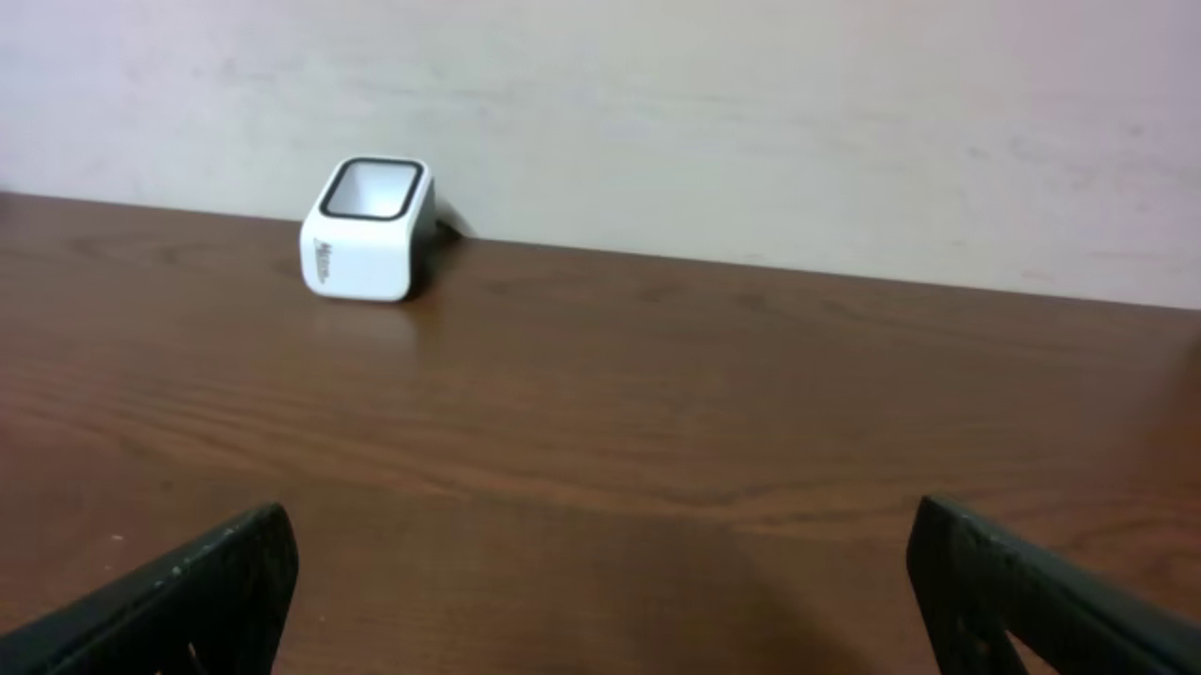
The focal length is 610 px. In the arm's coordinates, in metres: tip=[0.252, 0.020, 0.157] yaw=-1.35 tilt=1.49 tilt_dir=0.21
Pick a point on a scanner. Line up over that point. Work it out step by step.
Scanner: pixel (368, 229)
Spot straight below the gripper: below the picture
Error right in the picture ≈ -0.170 m
Error up in the picture ≈ 0.376 m
Picture right, in the arm's axes = (cos(yaw), sin(yaw)) = (cos(-1.35), sin(-1.35)) = (0.219, -0.976)
Picture up, in the arm's axes = (-sin(yaw), cos(yaw)) = (0.976, 0.219)
Move = error right × picture right + error up × picture up = -0.170 × (0.219, -0.976) + 0.376 × (0.976, 0.219) = (0.330, 0.248) m
Target = tip + move = (0.252, 0.020) + (0.330, 0.248) = (0.582, 0.268) m
Distance to move = √(0.330² + 0.248²) = 0.413 m
Lined up before moving (within 0.02 m)? 0.413 ≥ 0.02, so no
